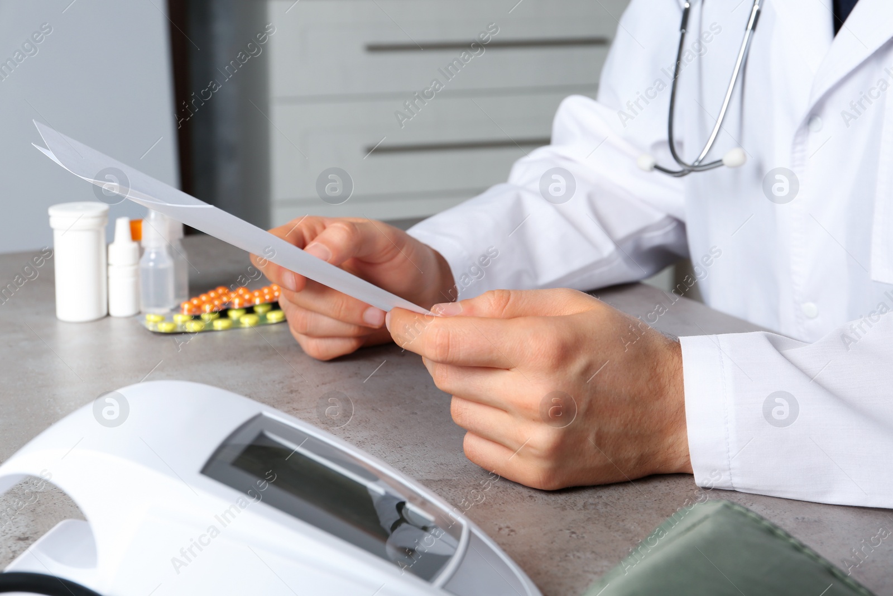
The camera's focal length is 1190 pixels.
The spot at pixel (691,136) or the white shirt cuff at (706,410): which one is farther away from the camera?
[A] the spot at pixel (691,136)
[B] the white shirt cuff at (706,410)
A

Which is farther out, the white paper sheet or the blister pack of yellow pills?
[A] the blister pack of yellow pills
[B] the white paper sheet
A

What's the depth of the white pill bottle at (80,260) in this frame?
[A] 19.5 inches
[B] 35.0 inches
B

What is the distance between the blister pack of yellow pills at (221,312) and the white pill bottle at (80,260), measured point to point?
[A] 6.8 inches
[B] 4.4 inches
B

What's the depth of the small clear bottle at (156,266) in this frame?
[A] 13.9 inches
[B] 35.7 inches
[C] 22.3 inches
B

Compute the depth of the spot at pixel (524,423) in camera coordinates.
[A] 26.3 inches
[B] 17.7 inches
A

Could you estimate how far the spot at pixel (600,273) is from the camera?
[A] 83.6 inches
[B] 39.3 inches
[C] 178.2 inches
B

